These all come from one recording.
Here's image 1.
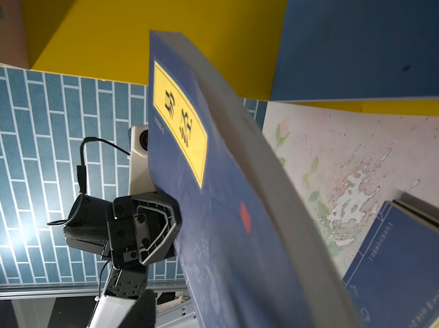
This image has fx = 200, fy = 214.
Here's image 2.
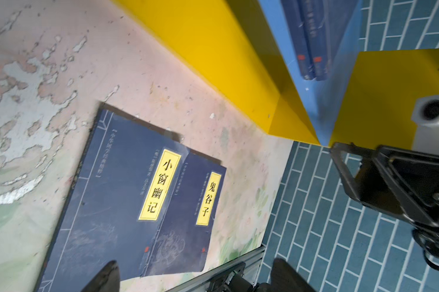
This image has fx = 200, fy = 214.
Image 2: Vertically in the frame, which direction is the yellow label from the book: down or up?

up

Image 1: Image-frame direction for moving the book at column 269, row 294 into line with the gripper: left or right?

left

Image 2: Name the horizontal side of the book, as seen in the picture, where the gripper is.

right

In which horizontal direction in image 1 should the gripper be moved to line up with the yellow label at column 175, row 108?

left

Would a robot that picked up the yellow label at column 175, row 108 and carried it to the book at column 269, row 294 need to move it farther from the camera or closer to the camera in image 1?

closer

